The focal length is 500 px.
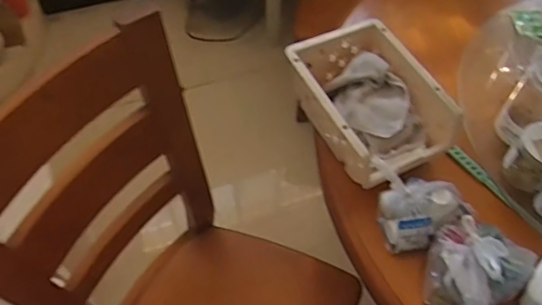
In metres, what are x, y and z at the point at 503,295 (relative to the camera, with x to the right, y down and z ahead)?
(0.328, 0.201, 0.699)

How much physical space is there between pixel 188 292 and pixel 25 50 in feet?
4.17

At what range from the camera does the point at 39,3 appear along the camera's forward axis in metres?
2.07

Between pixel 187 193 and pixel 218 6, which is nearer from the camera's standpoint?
pixel 187 193

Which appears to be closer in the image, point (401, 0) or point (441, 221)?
point (441, 221)

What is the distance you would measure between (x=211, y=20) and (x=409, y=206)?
68.63 inches

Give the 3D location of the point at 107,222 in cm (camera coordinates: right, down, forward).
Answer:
(-30.3, 13.0, 94.5)

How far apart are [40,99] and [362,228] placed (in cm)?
51.4

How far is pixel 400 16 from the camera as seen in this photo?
1.16 metres

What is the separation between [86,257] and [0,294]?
190 millimetres

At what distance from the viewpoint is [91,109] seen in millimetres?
812

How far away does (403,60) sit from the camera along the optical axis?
0.87 meters

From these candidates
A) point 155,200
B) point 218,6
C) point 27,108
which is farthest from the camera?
point 218,6

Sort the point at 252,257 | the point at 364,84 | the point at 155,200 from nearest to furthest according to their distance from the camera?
the point at 364,84
the point at 155,200
the point at 252,257

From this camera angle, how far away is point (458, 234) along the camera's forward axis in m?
0.73

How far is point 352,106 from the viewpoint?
0.87 metres

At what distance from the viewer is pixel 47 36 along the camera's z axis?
2154 mm

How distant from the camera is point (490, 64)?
98.6 cm

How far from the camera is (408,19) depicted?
3.708 feet

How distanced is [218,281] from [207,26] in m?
1.50

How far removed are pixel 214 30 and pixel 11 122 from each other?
178.3 centimetres

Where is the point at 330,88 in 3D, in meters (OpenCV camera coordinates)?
(0.107, -0.114, 0.889)
